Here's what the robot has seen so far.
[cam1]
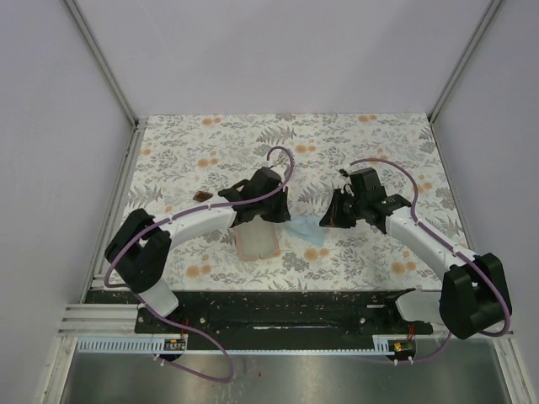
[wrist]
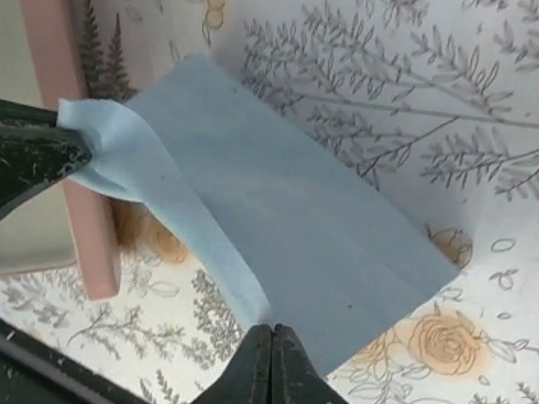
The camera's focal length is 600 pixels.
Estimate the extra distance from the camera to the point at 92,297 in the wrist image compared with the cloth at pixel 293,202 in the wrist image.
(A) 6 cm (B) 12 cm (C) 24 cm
(A)

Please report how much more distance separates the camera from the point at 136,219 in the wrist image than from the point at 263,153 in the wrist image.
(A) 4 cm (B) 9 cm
(B)

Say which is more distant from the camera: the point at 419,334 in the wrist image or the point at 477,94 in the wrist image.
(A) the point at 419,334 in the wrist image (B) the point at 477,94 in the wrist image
(A)

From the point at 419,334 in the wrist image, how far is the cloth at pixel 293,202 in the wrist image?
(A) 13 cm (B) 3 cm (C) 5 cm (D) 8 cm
(D)

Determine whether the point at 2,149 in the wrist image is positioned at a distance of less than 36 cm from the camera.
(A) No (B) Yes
(B)

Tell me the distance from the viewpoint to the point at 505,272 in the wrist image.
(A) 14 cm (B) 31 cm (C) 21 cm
(C)

